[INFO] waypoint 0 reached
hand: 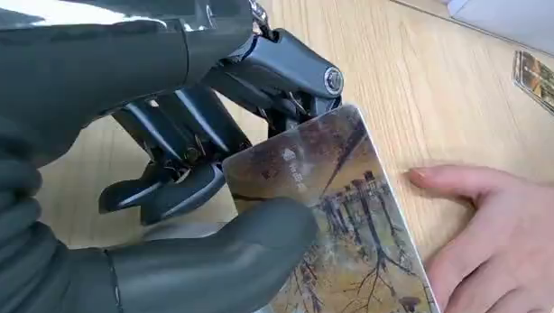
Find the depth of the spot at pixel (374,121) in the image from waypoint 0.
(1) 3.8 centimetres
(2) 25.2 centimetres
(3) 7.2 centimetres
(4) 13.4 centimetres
(2)
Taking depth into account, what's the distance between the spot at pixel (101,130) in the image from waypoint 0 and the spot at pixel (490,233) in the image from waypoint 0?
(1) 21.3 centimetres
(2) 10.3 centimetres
(1)
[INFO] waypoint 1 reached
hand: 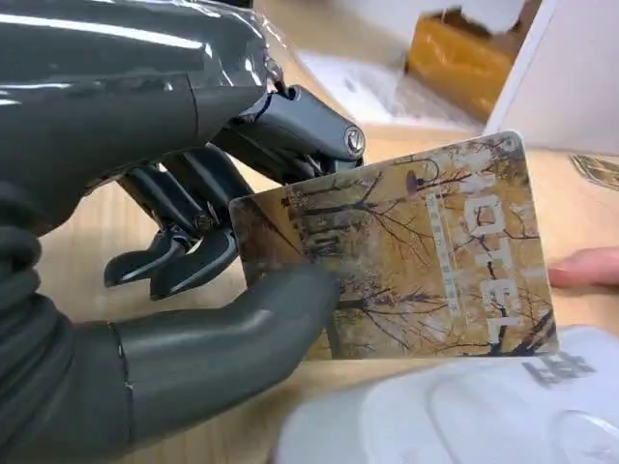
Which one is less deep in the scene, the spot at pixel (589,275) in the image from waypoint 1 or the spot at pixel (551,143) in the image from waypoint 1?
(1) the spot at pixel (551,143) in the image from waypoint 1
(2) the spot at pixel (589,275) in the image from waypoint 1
(2)
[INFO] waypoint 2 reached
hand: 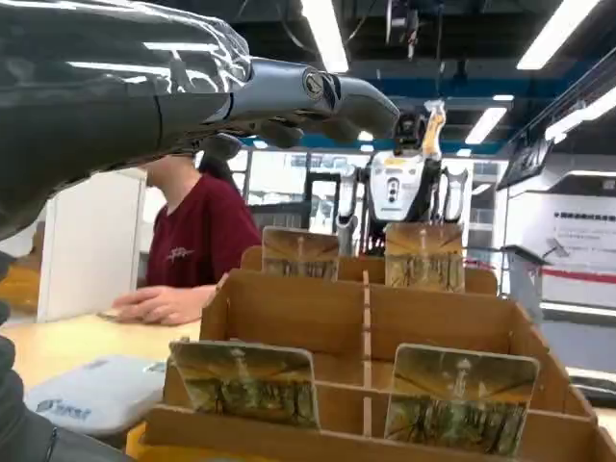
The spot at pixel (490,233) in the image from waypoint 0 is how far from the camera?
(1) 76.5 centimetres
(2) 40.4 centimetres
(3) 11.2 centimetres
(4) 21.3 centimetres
(4)
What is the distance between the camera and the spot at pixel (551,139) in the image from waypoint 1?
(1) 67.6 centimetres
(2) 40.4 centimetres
(2)
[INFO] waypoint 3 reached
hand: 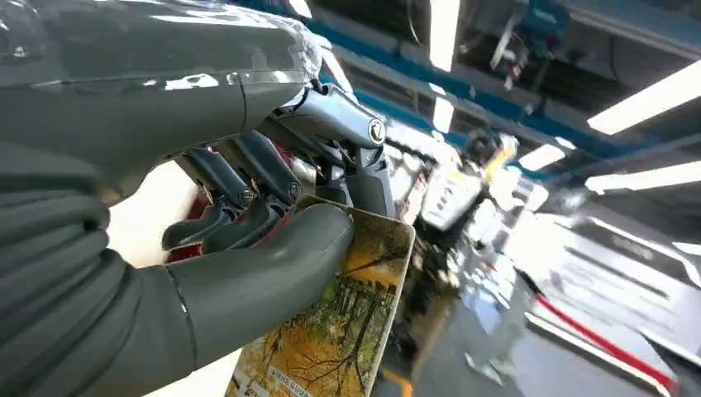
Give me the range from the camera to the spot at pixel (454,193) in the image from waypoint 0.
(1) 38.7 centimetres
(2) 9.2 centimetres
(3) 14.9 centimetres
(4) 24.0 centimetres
(4)
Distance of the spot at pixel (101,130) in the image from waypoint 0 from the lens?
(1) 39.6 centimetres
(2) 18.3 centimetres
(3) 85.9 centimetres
(2)
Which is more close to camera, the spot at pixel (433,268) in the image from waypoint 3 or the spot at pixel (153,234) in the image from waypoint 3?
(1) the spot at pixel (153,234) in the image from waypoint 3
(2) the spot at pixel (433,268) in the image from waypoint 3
(1)
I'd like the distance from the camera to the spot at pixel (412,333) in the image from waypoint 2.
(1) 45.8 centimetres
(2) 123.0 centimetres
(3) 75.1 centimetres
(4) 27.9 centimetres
(4)
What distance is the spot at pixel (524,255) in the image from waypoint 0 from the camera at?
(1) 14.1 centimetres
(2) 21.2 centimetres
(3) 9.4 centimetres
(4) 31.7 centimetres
(2)
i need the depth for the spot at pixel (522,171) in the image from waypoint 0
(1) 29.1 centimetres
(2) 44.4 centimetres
(1)
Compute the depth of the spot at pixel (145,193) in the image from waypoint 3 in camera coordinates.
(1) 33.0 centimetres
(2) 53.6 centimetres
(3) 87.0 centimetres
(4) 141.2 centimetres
(2)
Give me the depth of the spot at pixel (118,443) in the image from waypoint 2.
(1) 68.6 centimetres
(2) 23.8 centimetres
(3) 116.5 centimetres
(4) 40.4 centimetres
(2)
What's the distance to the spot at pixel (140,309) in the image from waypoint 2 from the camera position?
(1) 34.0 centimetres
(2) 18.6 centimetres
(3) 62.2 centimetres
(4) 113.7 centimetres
(3)
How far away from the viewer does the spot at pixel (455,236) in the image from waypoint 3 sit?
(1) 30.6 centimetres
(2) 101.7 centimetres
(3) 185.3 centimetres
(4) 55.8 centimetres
(3)
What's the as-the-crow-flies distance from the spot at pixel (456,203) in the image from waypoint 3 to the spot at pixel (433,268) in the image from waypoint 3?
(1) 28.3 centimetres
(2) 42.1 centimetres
(2)
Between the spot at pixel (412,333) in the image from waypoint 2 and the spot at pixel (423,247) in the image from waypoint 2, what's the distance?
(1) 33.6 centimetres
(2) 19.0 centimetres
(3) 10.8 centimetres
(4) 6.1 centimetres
(4)
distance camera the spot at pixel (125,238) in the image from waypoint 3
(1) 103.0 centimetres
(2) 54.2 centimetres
(2)
